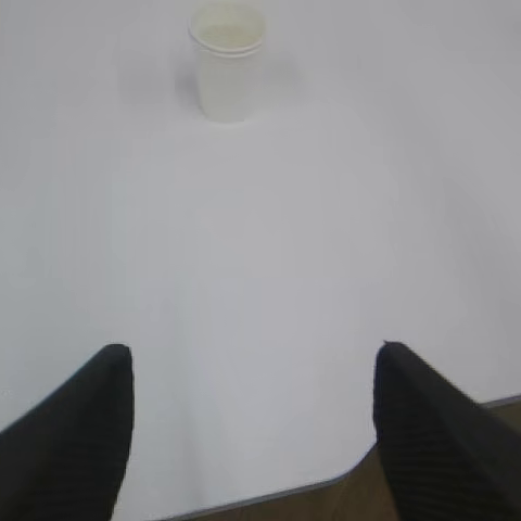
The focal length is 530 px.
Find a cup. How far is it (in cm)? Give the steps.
Position in the image: (226, 29)
Endpoints: (197, 61), (258, 61)
Apparent size = 258 − 197 = 61 px
Actual size ≈ 5.6 cm
Depth = focal length × actual size ÷ apparent size = 530 × 5.6 ÷ 61 = 48.7 cm
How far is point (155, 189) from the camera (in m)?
0.469
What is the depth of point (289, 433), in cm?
34.7
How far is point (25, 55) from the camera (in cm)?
57.5
